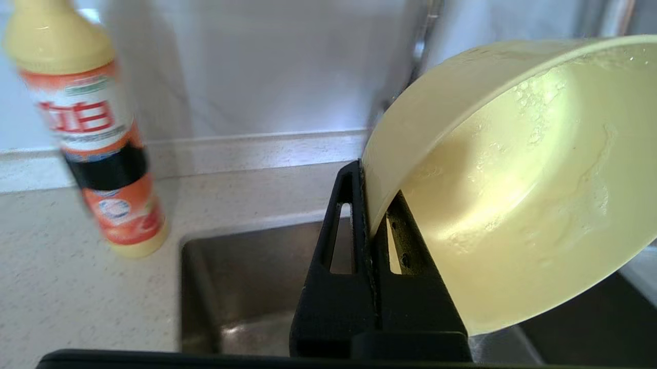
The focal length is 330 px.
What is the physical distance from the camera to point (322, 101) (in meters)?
0.415

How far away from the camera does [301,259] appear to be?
0.432m

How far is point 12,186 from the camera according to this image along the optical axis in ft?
1.203

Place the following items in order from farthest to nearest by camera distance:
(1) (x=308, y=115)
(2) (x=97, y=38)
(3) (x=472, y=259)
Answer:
(1) (x=308, y=115) > (2) (x=97, y=38) > (3) (x=472, y=259)

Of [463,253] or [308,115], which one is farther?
[308,115]

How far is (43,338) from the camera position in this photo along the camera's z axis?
0.262 m

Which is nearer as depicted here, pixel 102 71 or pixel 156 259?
pixel 102 71

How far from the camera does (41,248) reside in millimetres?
315

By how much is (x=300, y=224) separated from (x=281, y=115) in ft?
0.449

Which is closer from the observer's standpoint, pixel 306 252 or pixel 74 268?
pixel 74 268

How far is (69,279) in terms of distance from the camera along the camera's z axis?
0.297m

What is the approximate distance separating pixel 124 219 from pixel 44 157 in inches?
6.77

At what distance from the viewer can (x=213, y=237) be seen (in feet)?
1.157

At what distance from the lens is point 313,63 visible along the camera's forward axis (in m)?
0.381

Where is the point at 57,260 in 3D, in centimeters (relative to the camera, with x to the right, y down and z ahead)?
(-25.8, 6.7, 30.9)

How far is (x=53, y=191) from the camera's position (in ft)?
1.192

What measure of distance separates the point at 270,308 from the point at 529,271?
0.398 m

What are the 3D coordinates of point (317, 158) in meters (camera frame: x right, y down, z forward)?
(-0.018, -0.042, 0.451)

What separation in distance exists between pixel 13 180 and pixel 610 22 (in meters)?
0.790

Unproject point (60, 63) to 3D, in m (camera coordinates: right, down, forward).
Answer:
(-0.171, -0.079, 0.207)

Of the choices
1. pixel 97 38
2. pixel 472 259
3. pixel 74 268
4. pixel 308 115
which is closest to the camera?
pixel 472 259

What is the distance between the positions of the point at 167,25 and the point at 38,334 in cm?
29.0
